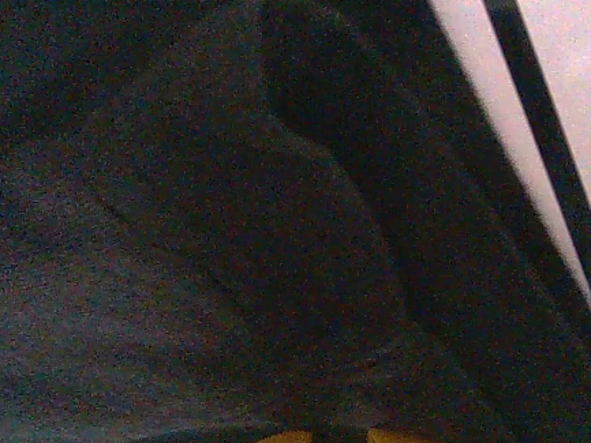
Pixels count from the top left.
- Estimate depth: the spot at pixel (157, 138). I need it in centimeters. Round it. Format: JSON
- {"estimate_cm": 9}
- Estimate the camera's range to the spot at pixel (481, 333). I need it in centimeters. Round it. Format: JSON
- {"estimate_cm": 8}
- How much more depth does the spot at pixel (250, 371) have than the spot at pixel (500, 107), in centimeters? Round it. Format: JSON
- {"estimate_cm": 2}
- Which is nearer to us in this shot, the spot at pixel (159, 296) or the spot at pixel (530, 26)? Format: JSON
- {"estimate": "spot at pixel (530, 26)"}
- Determine whether the spot at pixel (167, 421) is located at a distance greater than 20 cm from the camera. Format: JSON
- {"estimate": false}
